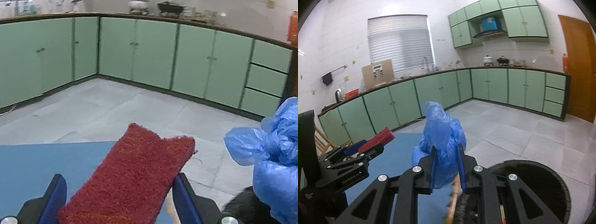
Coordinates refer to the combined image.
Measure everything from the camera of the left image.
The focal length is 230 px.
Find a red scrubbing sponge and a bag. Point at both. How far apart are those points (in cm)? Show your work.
Red scrubbing sponge: pixel (129, 196), depth ≈ 10.4 cm
Bag: pixel (297, 155), depth ≈ 13.4 cm
Difference across the image ≈ 13.0 cm
Depth difference = 13.4 − 10.4 = 3.0 cm
Straight-line distance = √(difference across the image² + depth difference²) = √(13.0² + 3.0²) = 13.3 cm
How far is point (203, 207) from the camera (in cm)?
8.6
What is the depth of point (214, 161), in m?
1.38
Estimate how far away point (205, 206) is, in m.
0.09
